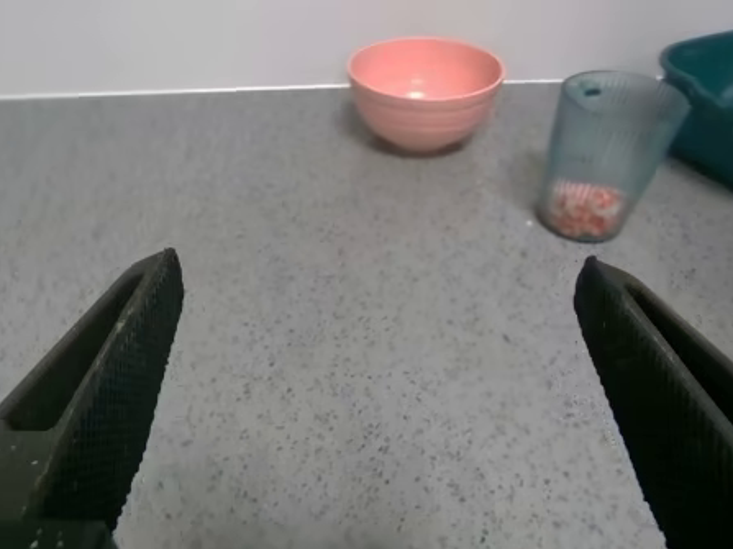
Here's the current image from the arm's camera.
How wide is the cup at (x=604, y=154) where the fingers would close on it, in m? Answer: I'd estimate 0.074 meters.
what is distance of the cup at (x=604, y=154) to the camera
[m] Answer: About 0.366 meters.
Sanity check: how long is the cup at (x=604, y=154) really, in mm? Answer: I'd say 127 millimeters.
